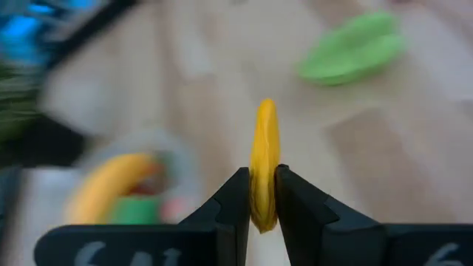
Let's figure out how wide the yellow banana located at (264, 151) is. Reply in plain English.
A grasp on the yellow banana located at (264, 151) requires a jaw opening of about 1.1 centimeters.
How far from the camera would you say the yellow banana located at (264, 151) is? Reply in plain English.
From where the picture was taken, the yellow banana located at (264, 151) is about 10.7 centimeters away.
